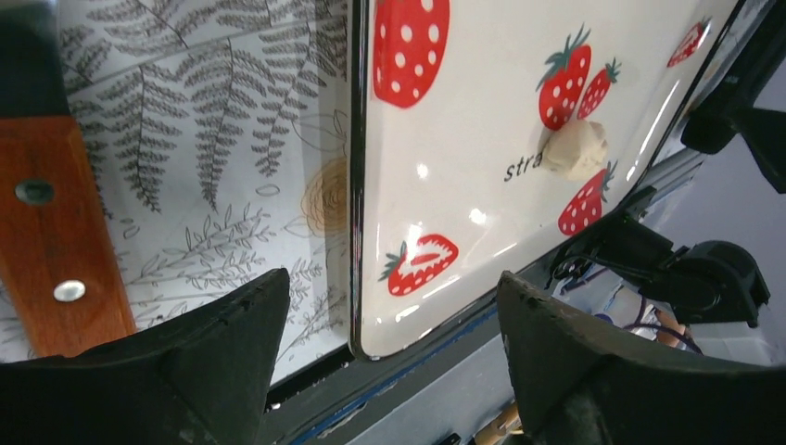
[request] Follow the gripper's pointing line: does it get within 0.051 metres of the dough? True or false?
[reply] false
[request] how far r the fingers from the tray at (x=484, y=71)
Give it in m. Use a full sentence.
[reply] From the fingertips, the distance to the tray at (x=484, y=71) comes to 0.105 metres.
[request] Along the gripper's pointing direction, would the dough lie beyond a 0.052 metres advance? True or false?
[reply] true
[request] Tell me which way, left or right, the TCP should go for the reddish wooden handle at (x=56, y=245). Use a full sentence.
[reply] Relative to the end effector, the reddish wooden handle at (x=56, y=245) falls on the left.
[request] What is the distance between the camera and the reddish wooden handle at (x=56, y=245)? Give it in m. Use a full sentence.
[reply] The distance from the camera to the reddish wooden handle at (x=56, y=245) is 0.100 metres.
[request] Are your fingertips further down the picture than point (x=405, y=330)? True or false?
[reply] False.
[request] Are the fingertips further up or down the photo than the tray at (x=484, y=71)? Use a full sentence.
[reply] In the photo, the fingertips appear further down.
